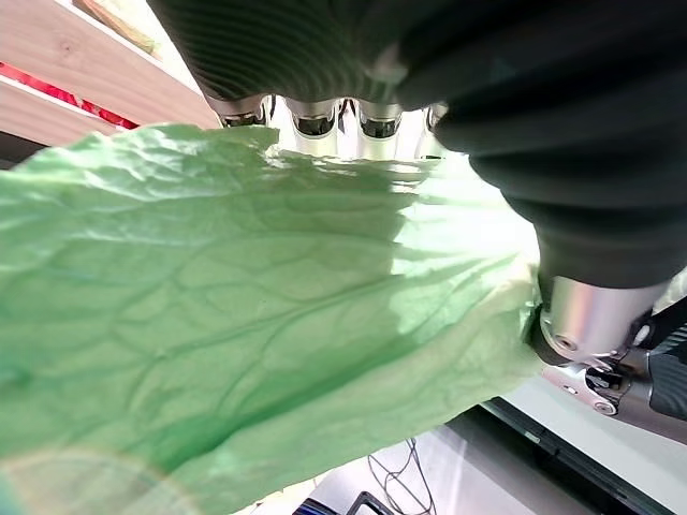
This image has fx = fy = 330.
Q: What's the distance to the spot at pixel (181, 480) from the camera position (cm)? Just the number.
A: 8
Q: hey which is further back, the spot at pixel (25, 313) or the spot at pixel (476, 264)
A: spot at pixel (476, 264)
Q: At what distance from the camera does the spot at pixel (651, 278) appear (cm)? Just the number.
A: 7
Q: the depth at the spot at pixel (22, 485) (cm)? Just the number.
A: 7
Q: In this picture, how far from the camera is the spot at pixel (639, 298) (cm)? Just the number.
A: 8
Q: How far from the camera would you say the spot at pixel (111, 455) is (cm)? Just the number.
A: 8
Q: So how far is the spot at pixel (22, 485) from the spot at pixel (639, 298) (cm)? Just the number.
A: 15
